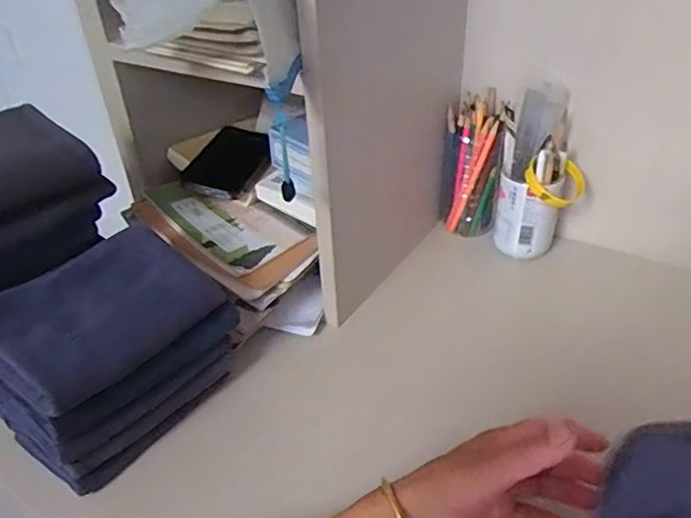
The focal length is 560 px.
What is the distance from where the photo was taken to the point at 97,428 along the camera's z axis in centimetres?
41.8

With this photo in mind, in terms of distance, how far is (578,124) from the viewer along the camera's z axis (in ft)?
2.331

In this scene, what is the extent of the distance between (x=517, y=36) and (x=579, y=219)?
0.802 ft

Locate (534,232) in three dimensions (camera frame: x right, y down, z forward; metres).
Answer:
(0.215, -0.031, 0.652)

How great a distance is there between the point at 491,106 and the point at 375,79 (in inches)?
7.42

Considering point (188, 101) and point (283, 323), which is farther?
point (188, 101)

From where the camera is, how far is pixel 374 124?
0.579 metres

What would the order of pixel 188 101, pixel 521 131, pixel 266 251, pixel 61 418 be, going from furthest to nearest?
pixel 188 101, pixel 521 131, pixel 266 251, pixel 61 418

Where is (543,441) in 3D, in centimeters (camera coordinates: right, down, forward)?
(11.6, 10.8, 33.7)

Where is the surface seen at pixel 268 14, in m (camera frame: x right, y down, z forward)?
(-0.052, -0.165, 0.380)

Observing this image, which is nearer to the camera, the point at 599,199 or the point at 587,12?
the point at 587,12

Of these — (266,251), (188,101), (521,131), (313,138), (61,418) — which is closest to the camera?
(61,418)

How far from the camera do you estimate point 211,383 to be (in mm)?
509

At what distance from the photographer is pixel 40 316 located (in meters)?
0.430

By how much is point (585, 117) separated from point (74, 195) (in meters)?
0.591

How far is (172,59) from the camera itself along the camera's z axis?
0.520 meters

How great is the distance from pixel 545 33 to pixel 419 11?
0.632ft

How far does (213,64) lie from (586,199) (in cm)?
48.5

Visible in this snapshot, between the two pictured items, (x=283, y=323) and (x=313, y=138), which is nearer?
(x=313, y=138)

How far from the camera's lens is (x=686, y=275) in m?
0.726

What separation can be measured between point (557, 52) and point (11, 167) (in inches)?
23.46

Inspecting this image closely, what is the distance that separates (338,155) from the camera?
1.797ft

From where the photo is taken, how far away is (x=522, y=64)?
67.0cm
